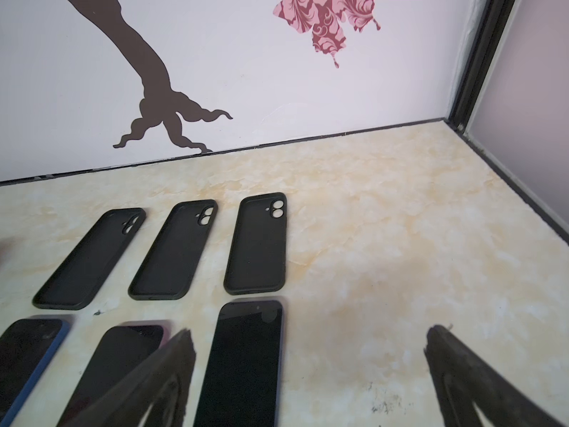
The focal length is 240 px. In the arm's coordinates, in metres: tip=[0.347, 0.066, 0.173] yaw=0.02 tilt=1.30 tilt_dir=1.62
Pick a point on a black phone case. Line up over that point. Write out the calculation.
Black phone case: at (68, 290)
Where the gripper would land: (327, 418)
Error right in the picture ~ -0.320 m
Error up in the picture ~ 0.122 m
Picture right, in the arm's axes = (cos(yaw), sin(yaw)) = (cos(0.02), sin(0.02)) = (1.000, 0.020)
Picture up, in the arm's axes = (-sin(yaw), cos(yaw)) = (-0.020, 1.000)
Move = error right * picture right + error up * picture up = -0.320 * (1.000, 0.020) + 0.122 * (-0.020, 1.000) = (-0.322, 0.116) m
Goal = tip + move = (0.347, 0.066) + (-0.322, 0.116) = (0.025, 0.182) m
Distance to move = sqrt((-0.322)**2 + 0.116**2) = 0.342 m
Lined up before moving (within 0.02 m)? 0.342 >= 0.02, so no
